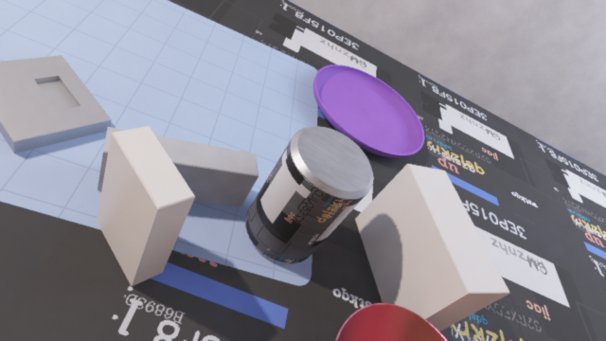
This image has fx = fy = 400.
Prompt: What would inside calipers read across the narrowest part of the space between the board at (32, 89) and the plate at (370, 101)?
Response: 256 mm

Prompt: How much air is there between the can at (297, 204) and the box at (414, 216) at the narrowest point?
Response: 58 mm

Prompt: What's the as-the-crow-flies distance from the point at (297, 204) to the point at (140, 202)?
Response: 113 mm

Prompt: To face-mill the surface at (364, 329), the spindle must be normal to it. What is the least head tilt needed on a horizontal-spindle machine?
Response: 34°

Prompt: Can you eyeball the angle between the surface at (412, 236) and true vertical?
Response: 0°

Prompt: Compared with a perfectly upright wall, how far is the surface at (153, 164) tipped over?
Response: 90°

